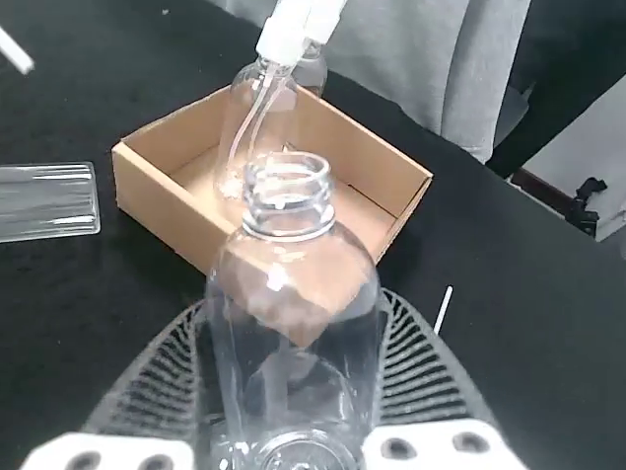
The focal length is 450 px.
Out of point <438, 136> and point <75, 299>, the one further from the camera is point <438, 136>.
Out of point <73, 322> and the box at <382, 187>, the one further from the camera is the box at <382, 187>.
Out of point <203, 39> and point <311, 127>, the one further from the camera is point <203, 39>.
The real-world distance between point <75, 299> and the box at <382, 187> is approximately 22.0 cm.
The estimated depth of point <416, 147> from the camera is 41.8 cm.
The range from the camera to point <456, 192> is 39.6 cm.
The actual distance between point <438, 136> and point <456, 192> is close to 6.3 cm.
